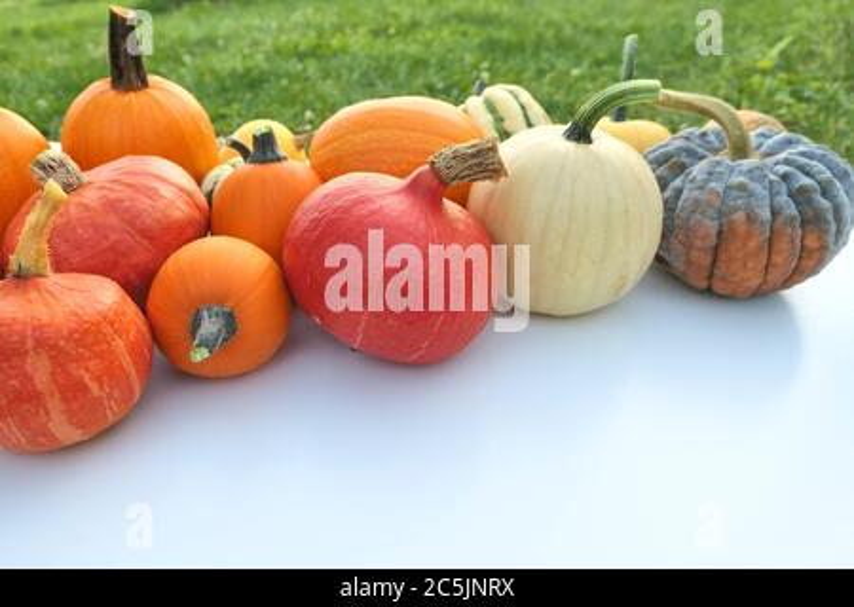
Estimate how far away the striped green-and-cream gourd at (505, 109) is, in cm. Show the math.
Endpoints: (460, 105), (551, 122)
Actual size ≈ 12.2 cm
Size in pixels = √((551 - 460)² + (122 - 105)²) = 93 px
Focal length ≈ 880 px
Distance = focal length · actual size / size in pixels = 880 · 12.2 / 93 = 115.4 cm
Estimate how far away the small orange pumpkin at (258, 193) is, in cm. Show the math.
Endpoints: (270, 127), (214, 234)
Actual size ≈ 12.7 cm
Size in pixels = √((270 - 214)² + (234 - 127)²) = 121 px
Distance = focal length · actual size / size in pixels = 880 · 12.7 / 121 = 92.4 cm
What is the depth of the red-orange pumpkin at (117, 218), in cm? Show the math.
Endpoints: (32, 172), (208, 220)
Actual size ≈ 18.1 cm
Size in pixels = √((208 - 32)² + (220 - 172)²) = 182 px
Distance = focal length · actual size / size in pixels = 880 · 18.1 / 182 = 87.5 cm
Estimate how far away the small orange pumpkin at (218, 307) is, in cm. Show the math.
Endpoints: (146, 307), (291, 307)
Actual size ≈ 13.8 cm
Size in pixels = 291 - 146 = 145 px
Distance = focal length · actual size / size in pixels = 880 · 13.8 / 145 = 83.8 cm
